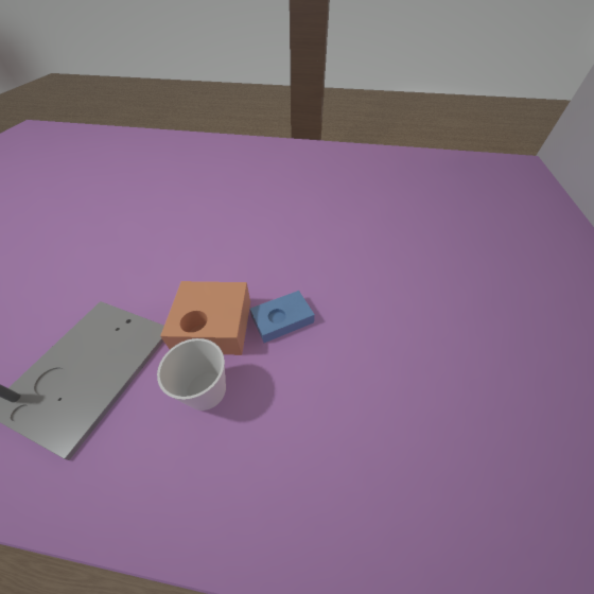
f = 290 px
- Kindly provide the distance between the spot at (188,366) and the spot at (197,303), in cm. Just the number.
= 9.9
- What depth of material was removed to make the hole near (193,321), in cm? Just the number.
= 4.0
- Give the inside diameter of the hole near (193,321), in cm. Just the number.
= 4.0
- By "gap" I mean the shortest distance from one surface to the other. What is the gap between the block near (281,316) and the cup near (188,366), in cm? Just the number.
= 7.7
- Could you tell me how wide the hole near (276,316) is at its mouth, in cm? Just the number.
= 2.9
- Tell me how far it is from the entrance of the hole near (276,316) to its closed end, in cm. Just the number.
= 0.9
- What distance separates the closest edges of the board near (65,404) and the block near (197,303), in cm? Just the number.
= 1.2
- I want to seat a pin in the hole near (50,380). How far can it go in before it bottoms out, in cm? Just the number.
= 0.4
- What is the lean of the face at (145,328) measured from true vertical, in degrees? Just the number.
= 90
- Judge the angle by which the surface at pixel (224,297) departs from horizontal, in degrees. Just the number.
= 0
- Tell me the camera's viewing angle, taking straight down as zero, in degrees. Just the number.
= 39
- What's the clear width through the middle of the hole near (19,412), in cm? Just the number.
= 2.2
